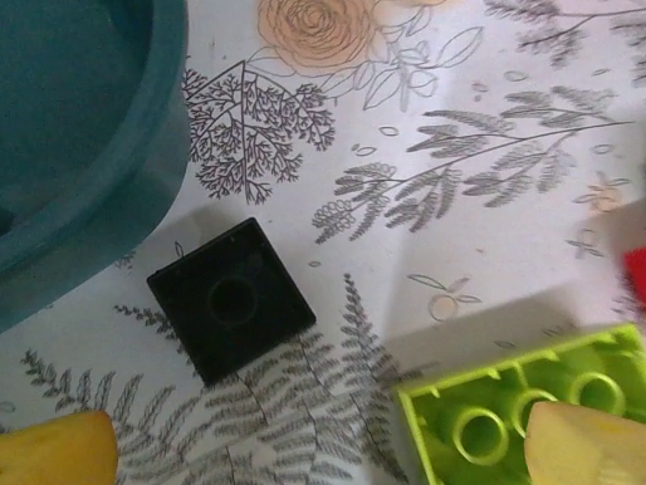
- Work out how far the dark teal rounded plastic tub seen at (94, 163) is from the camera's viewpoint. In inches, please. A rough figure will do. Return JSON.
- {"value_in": 3}
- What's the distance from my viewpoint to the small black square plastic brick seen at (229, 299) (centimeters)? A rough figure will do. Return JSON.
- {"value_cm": 12}
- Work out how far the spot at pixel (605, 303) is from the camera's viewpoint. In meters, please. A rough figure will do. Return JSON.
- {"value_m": 0.15}
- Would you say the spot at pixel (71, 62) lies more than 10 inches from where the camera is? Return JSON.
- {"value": false}
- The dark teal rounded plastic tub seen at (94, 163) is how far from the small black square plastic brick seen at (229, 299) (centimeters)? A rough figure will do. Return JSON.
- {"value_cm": 5}
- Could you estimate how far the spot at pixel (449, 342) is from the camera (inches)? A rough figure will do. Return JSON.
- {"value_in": 6}
